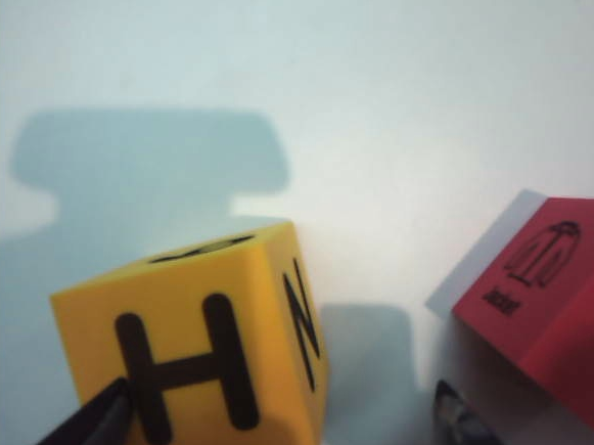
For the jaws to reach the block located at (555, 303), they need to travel 6 centimeters to the right, 1 centimeter up and 2 centimeters forward.
